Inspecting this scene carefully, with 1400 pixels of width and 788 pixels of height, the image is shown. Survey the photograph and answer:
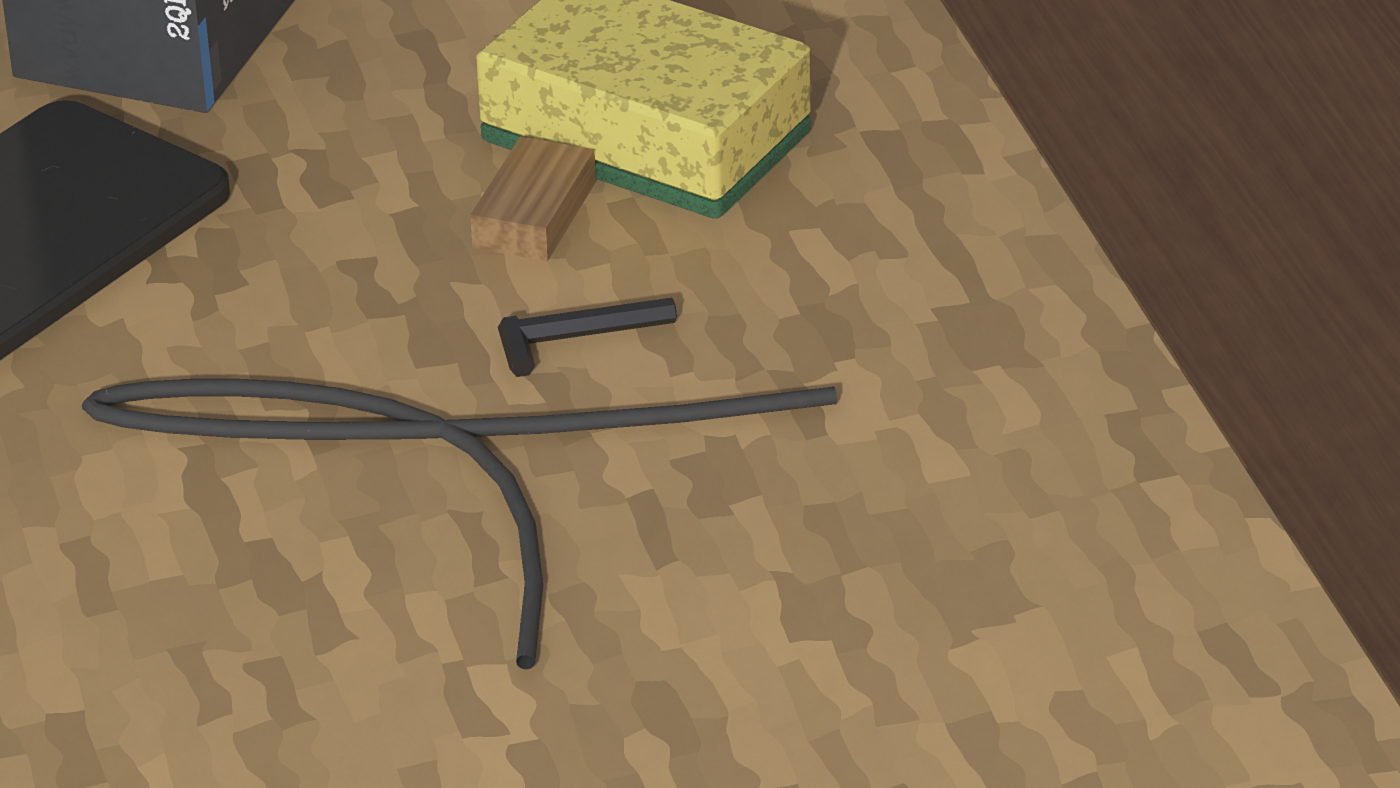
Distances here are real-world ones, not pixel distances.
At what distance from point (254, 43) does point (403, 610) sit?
0.279m

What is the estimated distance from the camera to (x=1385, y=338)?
8.879ft

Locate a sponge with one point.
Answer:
(650,95)

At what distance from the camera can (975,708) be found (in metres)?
1.197

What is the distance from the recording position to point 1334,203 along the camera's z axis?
281.6cm

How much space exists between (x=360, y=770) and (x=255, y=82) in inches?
12.72

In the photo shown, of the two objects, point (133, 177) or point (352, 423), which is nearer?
point (352, 423)

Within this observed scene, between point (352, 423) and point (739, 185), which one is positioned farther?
point (739, 185)

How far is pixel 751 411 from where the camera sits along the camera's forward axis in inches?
50.98

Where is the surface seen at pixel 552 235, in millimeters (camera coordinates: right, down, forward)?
(-43, -47, 1358)

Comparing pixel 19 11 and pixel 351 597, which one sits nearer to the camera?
pixel 351 597

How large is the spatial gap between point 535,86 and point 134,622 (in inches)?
9.34

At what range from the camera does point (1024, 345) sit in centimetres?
132.0

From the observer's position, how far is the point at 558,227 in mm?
1362

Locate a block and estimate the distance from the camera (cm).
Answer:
(533, 198), 136.3 cm

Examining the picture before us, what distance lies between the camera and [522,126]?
4.574 feet

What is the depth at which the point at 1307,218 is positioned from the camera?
2.804 metres

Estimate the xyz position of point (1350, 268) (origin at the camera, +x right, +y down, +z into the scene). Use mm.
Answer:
(390, -75, 2762)

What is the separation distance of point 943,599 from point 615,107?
0.707ft
